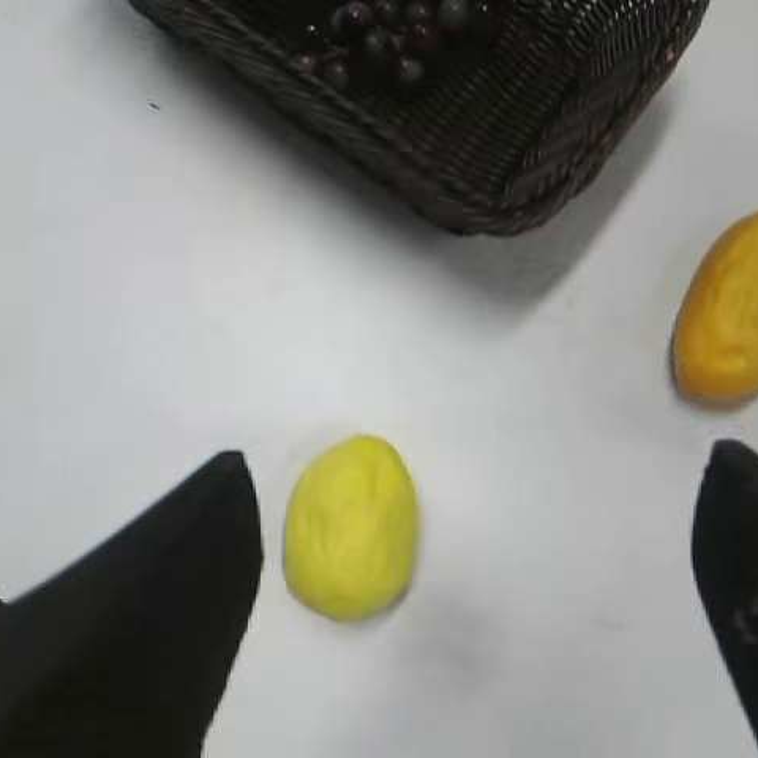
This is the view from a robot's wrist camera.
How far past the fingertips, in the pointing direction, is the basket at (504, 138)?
34.5 centimetres.
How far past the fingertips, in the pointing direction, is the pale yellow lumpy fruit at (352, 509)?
17.7 centimetres.
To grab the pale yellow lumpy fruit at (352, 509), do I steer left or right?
Left.
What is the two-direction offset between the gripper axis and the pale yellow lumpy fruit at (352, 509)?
5.3 centimetres to the left and 12.7 centimetres down.
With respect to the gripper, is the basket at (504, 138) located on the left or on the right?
Right.
